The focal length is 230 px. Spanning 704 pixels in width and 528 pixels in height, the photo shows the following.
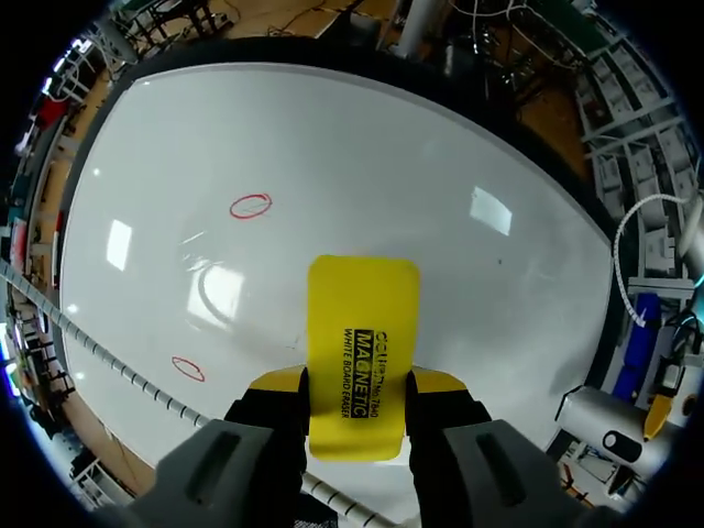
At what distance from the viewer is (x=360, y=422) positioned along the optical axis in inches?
3.58

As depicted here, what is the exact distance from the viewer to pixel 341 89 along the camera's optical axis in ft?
0.550

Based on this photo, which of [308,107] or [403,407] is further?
[308,107]

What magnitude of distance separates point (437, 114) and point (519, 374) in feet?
0.910

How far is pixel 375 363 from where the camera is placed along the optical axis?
94mm

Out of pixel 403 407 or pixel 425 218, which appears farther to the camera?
pixel 425 218

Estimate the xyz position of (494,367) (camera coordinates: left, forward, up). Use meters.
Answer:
(-0.132, 0.181, -0.095)

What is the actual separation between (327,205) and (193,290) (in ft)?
0.438

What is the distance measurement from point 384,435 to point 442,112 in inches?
10.08

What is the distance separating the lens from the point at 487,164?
0.589 feet

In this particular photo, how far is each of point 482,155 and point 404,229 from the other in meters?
0.114

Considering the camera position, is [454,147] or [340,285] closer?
[340,285]

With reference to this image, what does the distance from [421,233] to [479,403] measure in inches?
5.15

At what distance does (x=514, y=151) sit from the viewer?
0.601 ft

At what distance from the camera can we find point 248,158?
16.2 cm

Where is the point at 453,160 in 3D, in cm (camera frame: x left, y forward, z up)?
(-8.5, 17.6, 9.7)

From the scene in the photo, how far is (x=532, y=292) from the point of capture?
185 mm

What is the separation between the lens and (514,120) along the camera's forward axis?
183 mm

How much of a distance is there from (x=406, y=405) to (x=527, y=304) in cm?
17.7

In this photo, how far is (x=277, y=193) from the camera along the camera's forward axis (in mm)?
165

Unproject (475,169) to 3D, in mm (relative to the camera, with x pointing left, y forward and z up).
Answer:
(-108, 178, 91)
